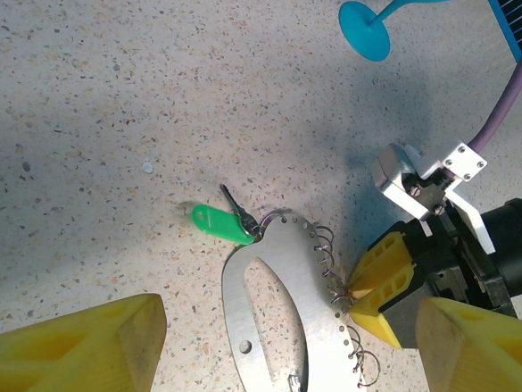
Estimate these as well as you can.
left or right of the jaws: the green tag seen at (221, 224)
left
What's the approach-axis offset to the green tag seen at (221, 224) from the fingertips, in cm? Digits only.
12.6
